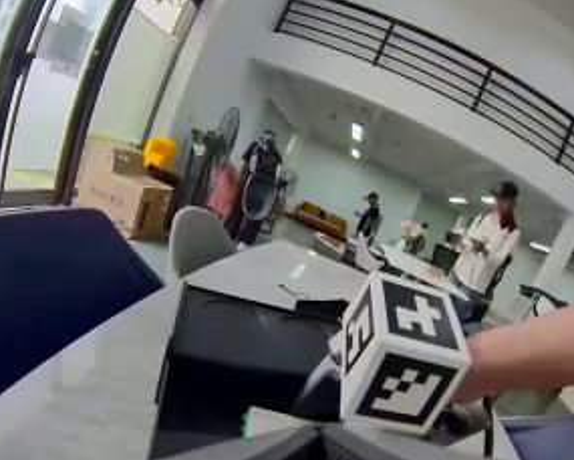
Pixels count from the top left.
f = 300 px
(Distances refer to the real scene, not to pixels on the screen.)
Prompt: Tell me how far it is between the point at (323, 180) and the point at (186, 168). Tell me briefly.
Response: About 3.09 m, straight-line.

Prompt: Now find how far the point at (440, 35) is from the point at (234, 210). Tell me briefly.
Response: About 3.49 m, straight-line.

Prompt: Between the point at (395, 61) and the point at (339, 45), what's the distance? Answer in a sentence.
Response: The distance is about 0.78 m.

